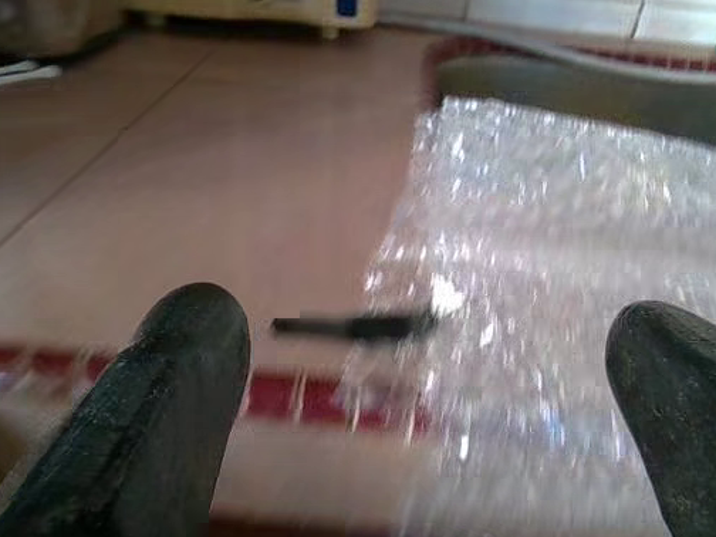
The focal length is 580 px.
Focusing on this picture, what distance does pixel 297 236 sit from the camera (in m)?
0.28

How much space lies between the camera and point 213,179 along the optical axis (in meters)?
0.33

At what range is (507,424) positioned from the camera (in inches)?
7.22

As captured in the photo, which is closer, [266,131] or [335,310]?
[335,310]

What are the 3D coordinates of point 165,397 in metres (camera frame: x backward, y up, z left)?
(-0.069, -0.015, 0.023)

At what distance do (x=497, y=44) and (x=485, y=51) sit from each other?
19 mm

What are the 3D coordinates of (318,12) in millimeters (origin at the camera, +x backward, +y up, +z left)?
(-495, 215, 33)

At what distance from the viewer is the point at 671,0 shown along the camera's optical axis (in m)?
0.61

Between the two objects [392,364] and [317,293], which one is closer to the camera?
[392,364]

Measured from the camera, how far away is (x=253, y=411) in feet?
0.66

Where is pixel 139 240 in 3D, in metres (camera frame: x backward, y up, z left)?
(-0.278, 0.013, 0.102)

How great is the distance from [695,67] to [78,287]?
0.60 m

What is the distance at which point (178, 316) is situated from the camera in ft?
0.29

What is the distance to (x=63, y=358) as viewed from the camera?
218 mm

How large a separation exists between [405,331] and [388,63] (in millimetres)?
350

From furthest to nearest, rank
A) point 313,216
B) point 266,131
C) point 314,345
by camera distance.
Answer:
1. point 266,131
2. point 313,216
3. point 314,345

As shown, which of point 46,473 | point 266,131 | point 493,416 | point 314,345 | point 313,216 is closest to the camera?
point 46,473

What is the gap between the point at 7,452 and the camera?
23.1cm

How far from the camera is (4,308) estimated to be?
0.783 ft

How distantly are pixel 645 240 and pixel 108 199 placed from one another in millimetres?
262

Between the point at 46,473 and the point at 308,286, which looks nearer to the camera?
the point at 46,473

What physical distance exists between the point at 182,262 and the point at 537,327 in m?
0.16

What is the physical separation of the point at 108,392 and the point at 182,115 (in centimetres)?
35.1
